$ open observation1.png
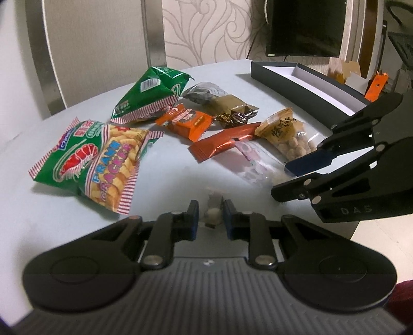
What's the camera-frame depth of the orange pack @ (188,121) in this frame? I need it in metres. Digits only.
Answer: 0.244
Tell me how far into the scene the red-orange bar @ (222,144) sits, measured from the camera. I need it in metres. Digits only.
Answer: 0.226
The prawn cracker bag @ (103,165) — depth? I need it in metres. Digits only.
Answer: 0.157
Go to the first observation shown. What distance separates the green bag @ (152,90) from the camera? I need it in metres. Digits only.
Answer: 0.238
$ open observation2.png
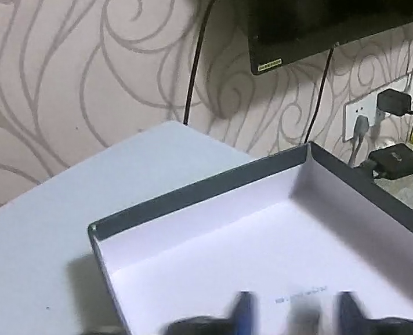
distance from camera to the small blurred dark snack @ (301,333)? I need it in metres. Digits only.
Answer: 0.214
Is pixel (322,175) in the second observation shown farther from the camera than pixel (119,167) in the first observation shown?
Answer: Yes
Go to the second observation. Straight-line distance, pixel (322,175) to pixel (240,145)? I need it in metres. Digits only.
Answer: 0.418
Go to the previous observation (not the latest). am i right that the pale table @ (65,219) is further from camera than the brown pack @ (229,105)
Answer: No
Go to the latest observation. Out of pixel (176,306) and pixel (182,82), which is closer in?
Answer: pixel (176,306)
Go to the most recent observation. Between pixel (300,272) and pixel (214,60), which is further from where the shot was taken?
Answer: pixel (214,60)
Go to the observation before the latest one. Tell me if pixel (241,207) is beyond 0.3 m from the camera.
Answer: No
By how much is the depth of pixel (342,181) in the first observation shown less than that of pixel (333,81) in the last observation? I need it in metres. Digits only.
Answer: 0.683
